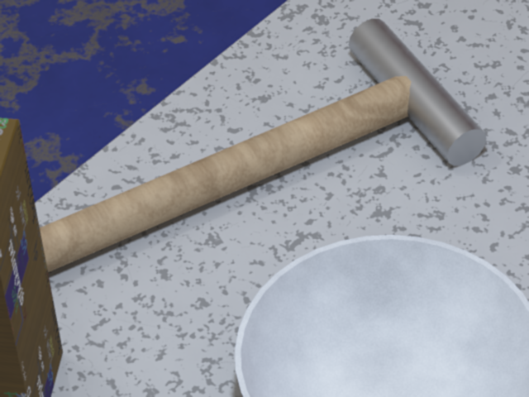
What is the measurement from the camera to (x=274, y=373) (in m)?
0.999

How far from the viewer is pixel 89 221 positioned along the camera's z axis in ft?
3.497

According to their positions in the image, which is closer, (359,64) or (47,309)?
(47,309)

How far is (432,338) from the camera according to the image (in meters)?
1.025

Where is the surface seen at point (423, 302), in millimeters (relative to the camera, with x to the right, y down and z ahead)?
(85, 55, 1030)

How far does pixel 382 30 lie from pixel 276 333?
236 mm

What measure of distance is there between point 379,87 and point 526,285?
154 millimetres

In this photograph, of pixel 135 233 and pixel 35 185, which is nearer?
pixel 135 233

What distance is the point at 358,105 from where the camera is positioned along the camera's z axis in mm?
1118

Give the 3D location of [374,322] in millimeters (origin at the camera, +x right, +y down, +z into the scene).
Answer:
(59, 66, 1032)

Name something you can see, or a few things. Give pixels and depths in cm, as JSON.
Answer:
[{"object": "hammer", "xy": [281, 149], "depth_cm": 110.1}]

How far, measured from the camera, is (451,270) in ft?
3.355

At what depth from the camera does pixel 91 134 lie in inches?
86.87

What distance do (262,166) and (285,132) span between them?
0.081 ft

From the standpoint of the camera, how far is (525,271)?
3.482ft

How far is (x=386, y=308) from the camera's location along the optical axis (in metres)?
1.033

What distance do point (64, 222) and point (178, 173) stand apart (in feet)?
0.234
